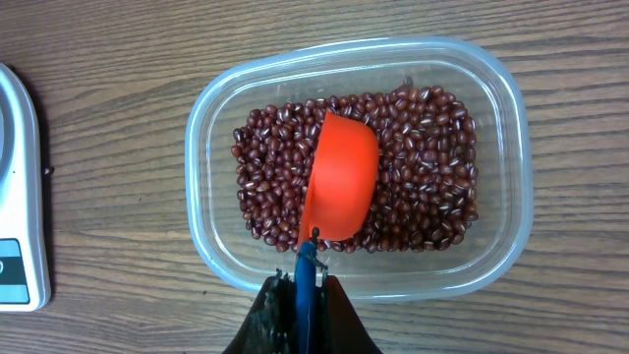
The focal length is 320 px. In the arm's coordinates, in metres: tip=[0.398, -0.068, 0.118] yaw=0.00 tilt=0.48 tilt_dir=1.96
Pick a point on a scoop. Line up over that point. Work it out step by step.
Scoop: pixel (344, 173)
Where the gripper would land: (311, 292)
Error right in the picture ≈ 0.005 m
Error up in the picture ≈ 0.037 m
Picture right, in the arm's axes = (cos(yaw), sin(yaw)) = (cos(0.00), sin(0.00)) = (1.000, 0.000)
Picture up, in the arm's axes = (-sin(yaw), cos(yaw)) = (0.000, 1.000)
Move = error right × picture right + error up × picture up = 0.005 × (1.000, 0.000) + 0.037 × (0.000, 1.000) = (0.005, 0.037) m
Target = tip + move = (0.398, -0.068) + (0.005, 0.037) = (0.403, -0.031) m
Length of the move = √(0.005² + 0.037²) = 0.037 m
Lined up to begin with (within 0.02 m)? 0.037 ≥ 0.02, so no
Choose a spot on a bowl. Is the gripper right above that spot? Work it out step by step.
Bowl: pixel (346, 68)
Where the gripper would land: (311, 292)
Error right in the picture ≈ 0.004 m
Error up in the picture ≈ 0.088 m
Picture right, in the arm's axes = (cos(yaw), sin(yaw)) = (cos(0.00), sin(0.00)) = (1.000, 0.000)
Picture up, in the arm's axes = (-sin(yaw), cos(yaw)) = (0.000, 1.000)
Move = error right × picture right + error up × picture up = 0.004 × (1.000, 0.000) + 0.088 × (0.000, 1.000) = (0.004, 0.088) m
Target = tip + move = (0.398, -0.068) + (0.004, 0.088) = (0.402, 0.020) m
Length of the move = √(0.004² + 0.088²) = 0.088 m
Lined up (within 0.02 m)? 0.088 ≥ 0.02, so no
